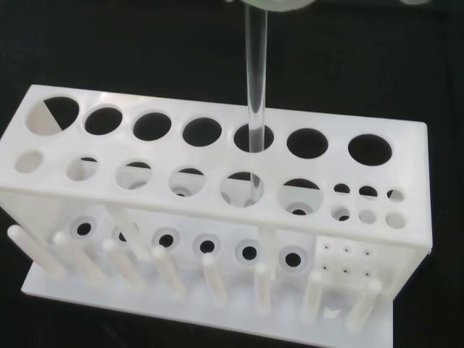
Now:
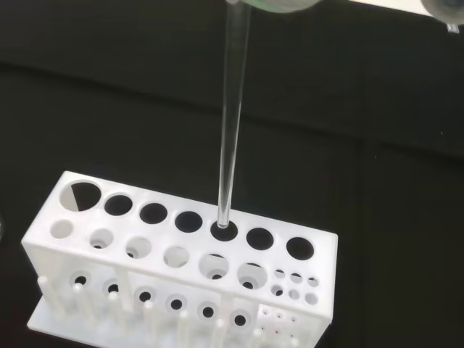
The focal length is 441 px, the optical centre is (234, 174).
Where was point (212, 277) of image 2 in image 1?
[243, 204]
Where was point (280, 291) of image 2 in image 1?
[346, 215]
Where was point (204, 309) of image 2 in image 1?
[244, 250]
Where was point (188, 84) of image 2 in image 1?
out of view
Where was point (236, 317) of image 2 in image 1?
[288, 255]
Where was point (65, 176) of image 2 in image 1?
[32, 92]
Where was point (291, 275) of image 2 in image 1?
[361, 189]
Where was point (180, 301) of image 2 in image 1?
[211, 243]
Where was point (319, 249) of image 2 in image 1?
[400, 148]
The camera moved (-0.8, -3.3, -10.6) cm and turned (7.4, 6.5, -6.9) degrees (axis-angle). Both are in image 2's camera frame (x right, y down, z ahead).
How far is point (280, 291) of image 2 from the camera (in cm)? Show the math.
In image 1: (346, 215)
Lens distortion: small
Without the rotation = (346, 215) rotated by (-7.4, -6.5, 6.9) degrees = (287, 282)
Shift in y = 282 − 291 = -9 px, too small to triangulate
Depth ≈ 31.6 cm
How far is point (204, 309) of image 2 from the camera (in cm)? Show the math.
In image 1: (244, 250)
Lens distortion: small
Without the rotation = (244, 250) rotated by (-7.4, -6.5, 6.9) degrees = (180, 308)
Shift in x = 180 − 204 = -24 px
Pixels from centre = 180 − 234 = -54 px
Depth = (focal length × move right − pixels from centre × move ahead) ÷ shift = (441 × (-0.8) − (-54) × (-10.6)) ÷ (-24) = (-352.8 − 572.4) ÷ (-24) = -925.2 ÷ (-24) = 38.6 cm
